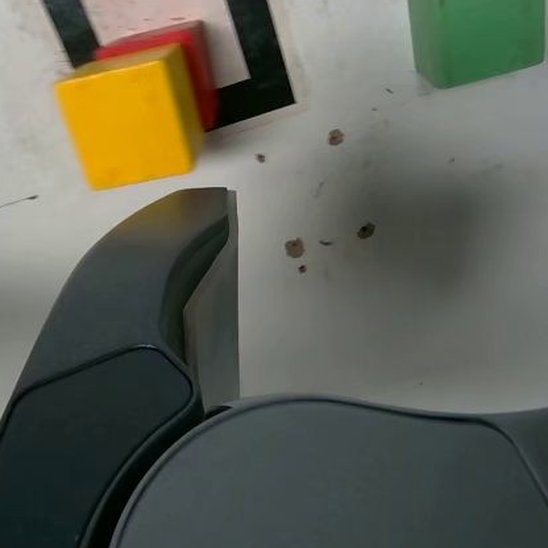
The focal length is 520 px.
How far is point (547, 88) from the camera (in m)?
0.24
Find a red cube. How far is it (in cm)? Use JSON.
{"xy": [203, 74], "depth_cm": 21.9}
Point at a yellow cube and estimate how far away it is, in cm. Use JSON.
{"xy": [128, 117], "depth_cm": 18.0}
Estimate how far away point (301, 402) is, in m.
0.07
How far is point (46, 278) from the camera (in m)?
0.32
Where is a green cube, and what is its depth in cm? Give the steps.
Position in the image: (476, 15)
Edges: (410, 26), (544, 11)
Apparent span = sqrt((544 - 410)^2 + (26 - 11)^2) = 135 px
True span ≈ 5.1 cm
Distance = focal length * true span / apparent span = 520 * 5.1 / 135 = 19.6 cm
